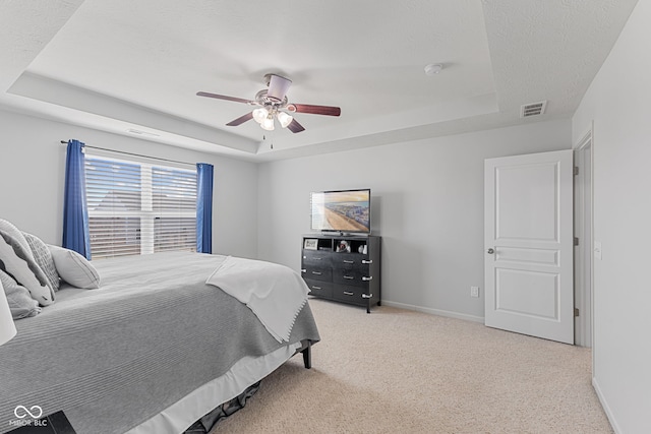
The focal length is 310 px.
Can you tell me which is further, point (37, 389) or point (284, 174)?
point (284, 174)

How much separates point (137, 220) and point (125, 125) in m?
1.31

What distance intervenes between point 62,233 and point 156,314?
9.08ft

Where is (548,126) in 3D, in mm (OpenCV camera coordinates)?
(2381, -966, 3314)

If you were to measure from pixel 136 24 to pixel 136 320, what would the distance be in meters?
1.84

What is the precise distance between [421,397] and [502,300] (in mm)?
1842

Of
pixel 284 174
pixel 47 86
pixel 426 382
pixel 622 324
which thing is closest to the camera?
pixel 622 324

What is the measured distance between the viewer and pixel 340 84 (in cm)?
292

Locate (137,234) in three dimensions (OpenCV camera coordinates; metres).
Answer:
(-2.53, 0.23, 4.19)

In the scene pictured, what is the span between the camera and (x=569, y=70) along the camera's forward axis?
2.17 meters

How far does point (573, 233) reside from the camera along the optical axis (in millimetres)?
3055

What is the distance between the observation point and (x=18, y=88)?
8.71ft

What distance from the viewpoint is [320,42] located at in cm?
220

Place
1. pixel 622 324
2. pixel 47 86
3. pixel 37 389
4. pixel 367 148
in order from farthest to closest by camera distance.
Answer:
pixel 367 148 > pixel 47 86 > pixel 622 324 > pixel 37 389

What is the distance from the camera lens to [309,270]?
4625mm

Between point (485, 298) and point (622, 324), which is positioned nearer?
point (622, 324)

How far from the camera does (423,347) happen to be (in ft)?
9.76

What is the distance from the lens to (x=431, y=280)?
4.01 meters

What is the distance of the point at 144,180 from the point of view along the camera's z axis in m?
4.27

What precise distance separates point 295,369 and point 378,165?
294 centimetres

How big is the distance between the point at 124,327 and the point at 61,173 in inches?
117

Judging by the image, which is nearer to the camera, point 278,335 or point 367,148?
point 278,335

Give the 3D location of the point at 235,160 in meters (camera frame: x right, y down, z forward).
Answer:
(-1.57, -0.99, 5.40)
